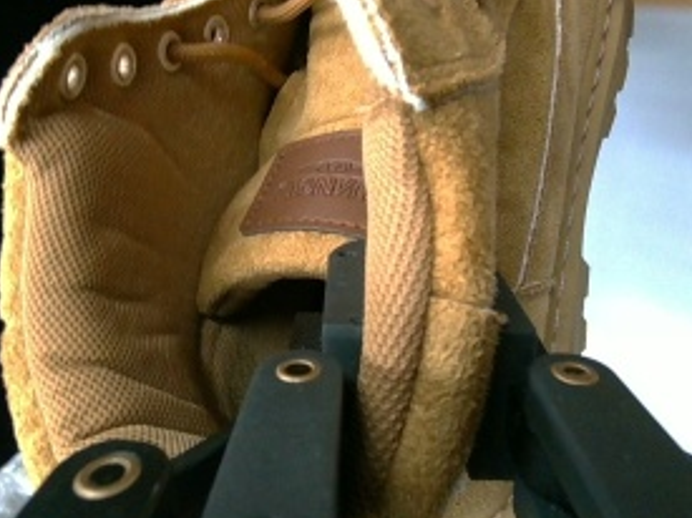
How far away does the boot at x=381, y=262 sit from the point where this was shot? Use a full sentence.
From the lens, the boot at x=381, y=262 is about 8.0 cm away.

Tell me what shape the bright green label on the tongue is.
The label on the tongue is brown, not bright green, and it looks roughly rectangular.

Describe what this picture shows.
A close-up of a tan suede boot with a mesh lining, its collar between the dark jaws of a gripper, against a pale surface on the right.

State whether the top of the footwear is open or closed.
Open

